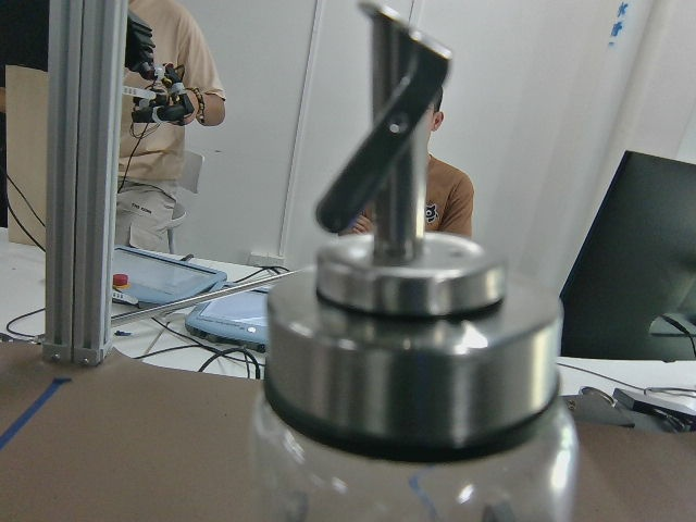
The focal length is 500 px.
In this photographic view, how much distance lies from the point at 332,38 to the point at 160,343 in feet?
6.157

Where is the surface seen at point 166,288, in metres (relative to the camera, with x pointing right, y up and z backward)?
(-0.366, -0.059, -1.010)

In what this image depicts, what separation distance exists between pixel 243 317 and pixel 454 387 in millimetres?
785

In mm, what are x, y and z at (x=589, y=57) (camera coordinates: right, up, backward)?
(1114, 938, -2325)

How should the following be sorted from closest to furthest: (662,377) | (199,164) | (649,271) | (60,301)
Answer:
(60,301)
(649,271)
(662,377)
(199,164)

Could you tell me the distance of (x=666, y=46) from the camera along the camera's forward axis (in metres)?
1.984

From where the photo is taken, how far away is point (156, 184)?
1.596 meters

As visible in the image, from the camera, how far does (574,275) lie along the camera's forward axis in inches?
27.64

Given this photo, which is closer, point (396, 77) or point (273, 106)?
point (396, 77)

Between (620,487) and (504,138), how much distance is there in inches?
84.73

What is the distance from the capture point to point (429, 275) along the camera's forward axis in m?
0.211

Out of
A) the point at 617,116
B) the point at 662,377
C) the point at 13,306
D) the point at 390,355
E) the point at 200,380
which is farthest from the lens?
the point at 617,116

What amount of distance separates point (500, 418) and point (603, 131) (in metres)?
2.317

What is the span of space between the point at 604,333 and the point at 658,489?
0.854 ft

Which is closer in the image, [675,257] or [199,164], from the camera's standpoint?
[675,257]

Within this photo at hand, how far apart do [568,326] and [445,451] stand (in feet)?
1.977

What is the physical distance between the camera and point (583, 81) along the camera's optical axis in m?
2.357

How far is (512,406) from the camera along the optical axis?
24.1 centimetres

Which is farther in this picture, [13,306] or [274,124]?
[274,124]

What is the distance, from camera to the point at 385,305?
212 mm

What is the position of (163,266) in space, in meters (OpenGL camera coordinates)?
(-0.411, -0.017, -1.115)

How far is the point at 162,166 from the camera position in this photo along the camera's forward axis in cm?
160.0

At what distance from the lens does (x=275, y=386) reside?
0.233 meters
